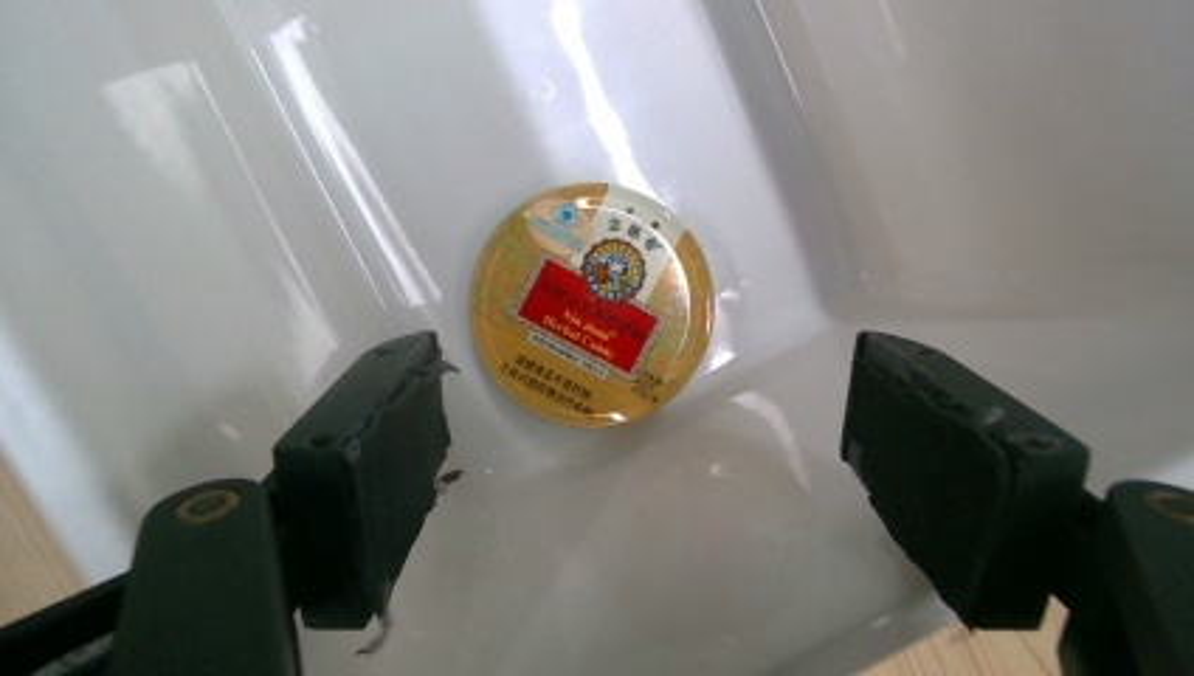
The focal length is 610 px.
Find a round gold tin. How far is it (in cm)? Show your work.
Location: (592, 302)
Edge pixels: (592, 184), (592, 426)
Apparent size = 426 − 184 = 242 px
True size ≈ 6.9 cm
Distance = focal length × true size / apparent size = 610 × 6.9 / 242 = 17.4 cm
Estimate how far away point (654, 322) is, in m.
0.177
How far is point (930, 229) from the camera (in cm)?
19.2
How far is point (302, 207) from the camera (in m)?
0.187
